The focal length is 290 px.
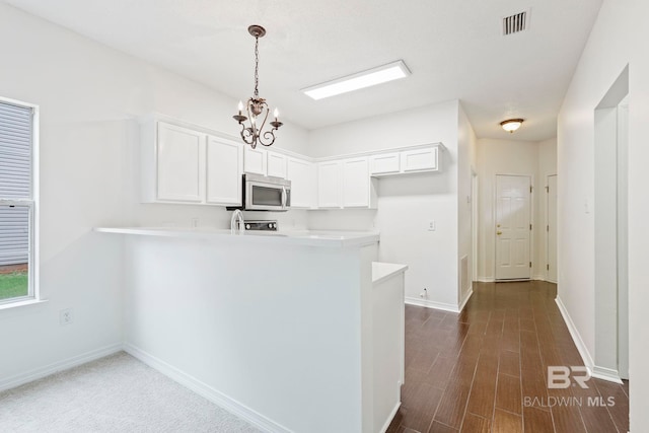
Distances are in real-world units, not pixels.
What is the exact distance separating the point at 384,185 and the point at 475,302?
7.23 feet

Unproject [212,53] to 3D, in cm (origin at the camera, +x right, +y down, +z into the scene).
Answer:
(-110, -160, 289)

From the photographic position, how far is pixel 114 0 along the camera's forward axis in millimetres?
2201

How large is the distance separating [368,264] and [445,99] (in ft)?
11.2

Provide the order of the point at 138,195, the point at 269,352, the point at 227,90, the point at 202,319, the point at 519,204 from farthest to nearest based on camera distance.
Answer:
the point at 519,204 > the point at 227,90 > the point at 138,195 > the point at 202,319 > the point at 269,352

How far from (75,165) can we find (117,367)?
1.76 metres

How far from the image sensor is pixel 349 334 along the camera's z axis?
1.41m

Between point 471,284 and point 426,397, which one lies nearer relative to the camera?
point 426,397

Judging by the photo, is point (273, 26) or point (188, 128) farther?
point (188, 128)

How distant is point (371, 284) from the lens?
4.85ft

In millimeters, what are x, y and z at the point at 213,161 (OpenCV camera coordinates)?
(-1231, -607, 3264)

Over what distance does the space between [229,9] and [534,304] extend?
16.7 ft

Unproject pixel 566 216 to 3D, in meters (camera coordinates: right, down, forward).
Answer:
(2.93, 0.00, 3.57)

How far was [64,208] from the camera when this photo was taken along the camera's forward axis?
8.14ft

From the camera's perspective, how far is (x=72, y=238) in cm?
253

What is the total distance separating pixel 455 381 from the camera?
7.32 ft

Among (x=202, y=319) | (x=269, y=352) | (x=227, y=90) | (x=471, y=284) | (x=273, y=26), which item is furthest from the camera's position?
(x=471, y=284)

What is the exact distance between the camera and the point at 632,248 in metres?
1.64

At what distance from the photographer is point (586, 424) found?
70.3 inches

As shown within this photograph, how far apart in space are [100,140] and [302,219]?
3.10 meters

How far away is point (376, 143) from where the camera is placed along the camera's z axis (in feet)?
15.3

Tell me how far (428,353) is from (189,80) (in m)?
3.87

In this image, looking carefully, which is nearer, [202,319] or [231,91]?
[202,319]
